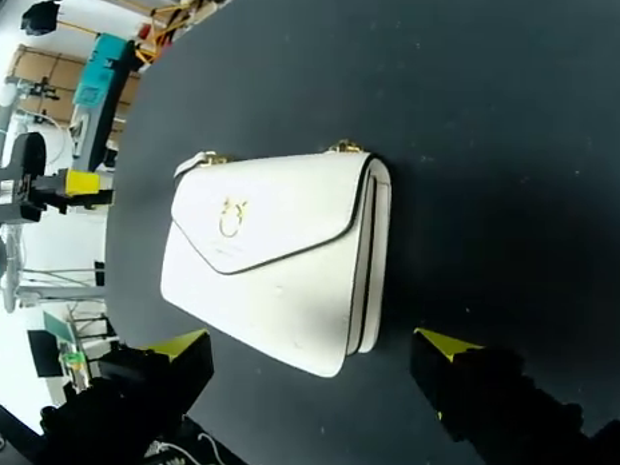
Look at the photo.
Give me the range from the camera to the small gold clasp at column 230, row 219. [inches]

approximately 7.7 in

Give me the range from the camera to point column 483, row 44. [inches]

approximately 5.9 in

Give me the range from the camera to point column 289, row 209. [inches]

approximately 6.7 in

